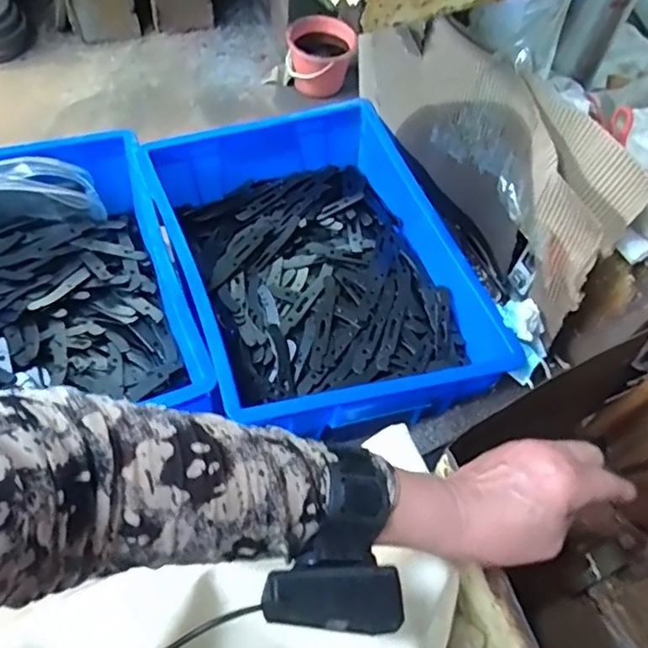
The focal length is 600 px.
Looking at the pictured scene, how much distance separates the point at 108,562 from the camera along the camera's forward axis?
27.5cm

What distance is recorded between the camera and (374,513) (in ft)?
1.056

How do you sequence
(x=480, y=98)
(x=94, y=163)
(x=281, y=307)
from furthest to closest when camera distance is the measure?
(x=94, y=163) > (x=281, y=307) > (x=480, y=98)

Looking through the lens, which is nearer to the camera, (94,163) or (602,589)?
(602,589)

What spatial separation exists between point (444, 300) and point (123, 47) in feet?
6.006

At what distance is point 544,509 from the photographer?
1.172ft

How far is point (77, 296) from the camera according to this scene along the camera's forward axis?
0.695m

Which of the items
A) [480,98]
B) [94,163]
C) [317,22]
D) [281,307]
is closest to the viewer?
[480,98]

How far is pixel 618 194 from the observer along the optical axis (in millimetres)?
487

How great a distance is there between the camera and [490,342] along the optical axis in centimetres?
63.0

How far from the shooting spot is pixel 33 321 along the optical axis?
664 mm

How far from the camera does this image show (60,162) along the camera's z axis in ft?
2.367

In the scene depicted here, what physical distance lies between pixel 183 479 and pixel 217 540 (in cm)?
4.2

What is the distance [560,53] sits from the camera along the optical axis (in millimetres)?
589

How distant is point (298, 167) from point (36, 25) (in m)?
1.958

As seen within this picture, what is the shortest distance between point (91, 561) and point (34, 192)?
55.7cm

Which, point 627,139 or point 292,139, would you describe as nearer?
point 627,139

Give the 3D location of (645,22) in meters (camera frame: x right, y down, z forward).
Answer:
(0.360, -0.338, 0.676)

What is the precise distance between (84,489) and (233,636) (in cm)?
18.2

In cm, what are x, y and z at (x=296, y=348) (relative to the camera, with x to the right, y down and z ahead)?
(-3.0, 2.7, 66.5)

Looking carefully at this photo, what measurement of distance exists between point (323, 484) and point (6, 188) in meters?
0.573

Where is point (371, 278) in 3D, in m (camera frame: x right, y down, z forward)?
(0.056, -0.053, 0.715)

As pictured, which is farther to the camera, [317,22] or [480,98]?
[317,22]
